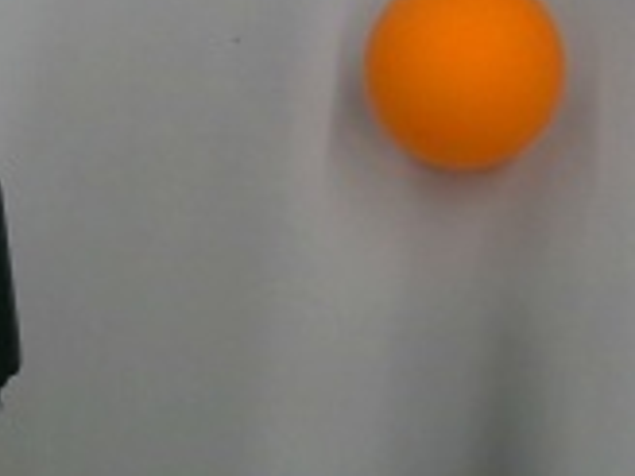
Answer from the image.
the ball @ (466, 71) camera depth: 154 mm
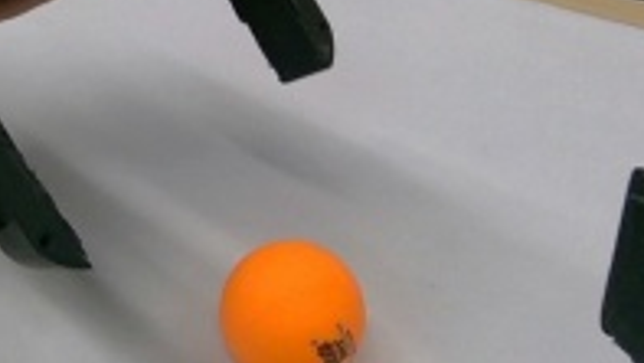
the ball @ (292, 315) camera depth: 187 mm
